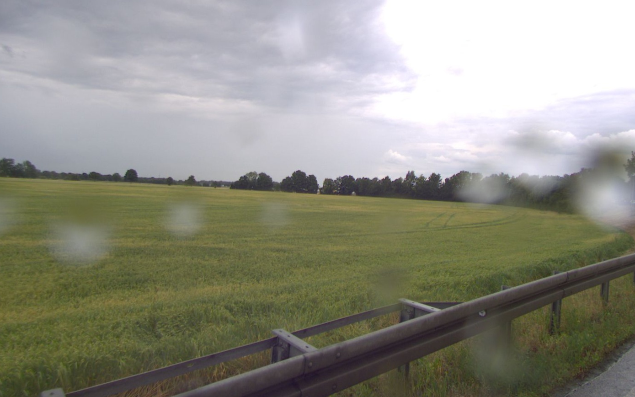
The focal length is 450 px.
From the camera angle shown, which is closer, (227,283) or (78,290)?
(78,290)

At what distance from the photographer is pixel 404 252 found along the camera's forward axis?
20.6m

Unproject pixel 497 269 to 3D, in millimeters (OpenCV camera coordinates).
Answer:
(5549, 2118, 14270)

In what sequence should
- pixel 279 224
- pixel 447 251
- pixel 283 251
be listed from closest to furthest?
pixel 283 251
pixel 447 251
pixel 279 224

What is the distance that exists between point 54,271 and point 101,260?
2143mm

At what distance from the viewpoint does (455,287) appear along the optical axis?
39.5 ft

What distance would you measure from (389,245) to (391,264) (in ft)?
21.3

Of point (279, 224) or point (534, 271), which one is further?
point (279, 224)

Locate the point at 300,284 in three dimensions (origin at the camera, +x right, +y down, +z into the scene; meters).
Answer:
(-0.43, 2.11, 11.56)

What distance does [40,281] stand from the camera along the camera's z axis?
34.5 ft

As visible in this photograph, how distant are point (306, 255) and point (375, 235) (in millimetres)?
12392

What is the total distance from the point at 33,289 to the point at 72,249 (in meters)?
7.35

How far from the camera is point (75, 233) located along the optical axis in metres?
21.8

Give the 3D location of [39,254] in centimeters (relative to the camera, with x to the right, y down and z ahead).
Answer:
(-923, 180, 1460)

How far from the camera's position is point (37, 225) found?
80.2 feet

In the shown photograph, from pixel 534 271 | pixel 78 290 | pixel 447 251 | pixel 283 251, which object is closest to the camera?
pixel 78 290

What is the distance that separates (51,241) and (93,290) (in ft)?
32.1

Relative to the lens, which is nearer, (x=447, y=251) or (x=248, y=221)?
(x=447, y=251)

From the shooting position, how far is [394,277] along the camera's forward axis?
13164 millimetres

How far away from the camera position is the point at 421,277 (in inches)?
522

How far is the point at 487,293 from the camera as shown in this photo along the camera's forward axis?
41.4ft

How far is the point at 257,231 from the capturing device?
27243 millimetres

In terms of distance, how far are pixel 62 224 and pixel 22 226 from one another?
2.31m
